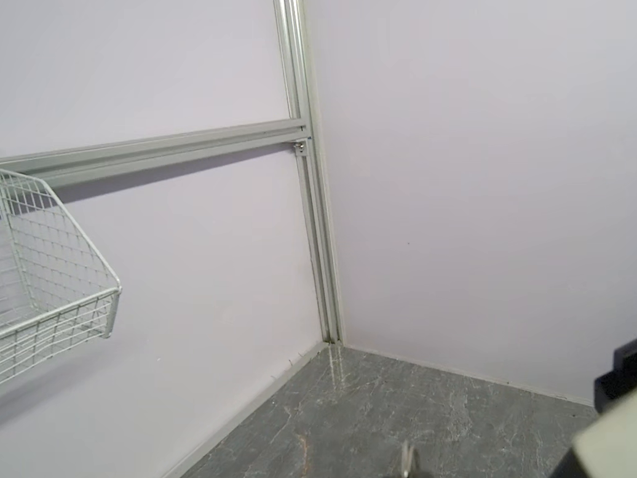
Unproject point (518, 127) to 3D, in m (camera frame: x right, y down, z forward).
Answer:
(0.288, -0.151, 0.564)

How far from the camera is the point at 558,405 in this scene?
0.560 meters

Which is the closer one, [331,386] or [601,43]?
[601,43]

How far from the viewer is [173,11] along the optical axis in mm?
586

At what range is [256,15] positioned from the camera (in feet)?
2.263

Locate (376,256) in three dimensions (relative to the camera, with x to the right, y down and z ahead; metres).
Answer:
(0.115, 0.031, 0.777)

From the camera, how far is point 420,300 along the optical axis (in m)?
0.742

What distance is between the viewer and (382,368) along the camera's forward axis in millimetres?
732

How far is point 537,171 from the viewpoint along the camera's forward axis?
56.1 cm

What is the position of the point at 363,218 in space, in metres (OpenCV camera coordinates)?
(0.089, -0.034, 0.772)

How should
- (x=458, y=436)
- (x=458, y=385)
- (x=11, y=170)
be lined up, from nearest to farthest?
(x=11, y=170)
(x=458, y=436)
(x=458, y=385)

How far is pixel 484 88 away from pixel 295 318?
508 millimetres

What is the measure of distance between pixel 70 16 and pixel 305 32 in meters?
0.352

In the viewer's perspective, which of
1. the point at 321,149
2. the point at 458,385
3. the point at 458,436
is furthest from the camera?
the point at 321,149

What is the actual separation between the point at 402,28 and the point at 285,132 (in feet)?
0.800

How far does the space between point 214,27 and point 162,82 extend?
120 millimetres

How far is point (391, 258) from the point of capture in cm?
75.6

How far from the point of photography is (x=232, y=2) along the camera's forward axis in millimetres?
656

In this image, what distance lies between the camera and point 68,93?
0.498m

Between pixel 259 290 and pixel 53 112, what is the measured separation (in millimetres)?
366

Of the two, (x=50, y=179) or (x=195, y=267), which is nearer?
(x=50, y=179)

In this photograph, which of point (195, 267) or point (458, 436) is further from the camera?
point (195, 267)
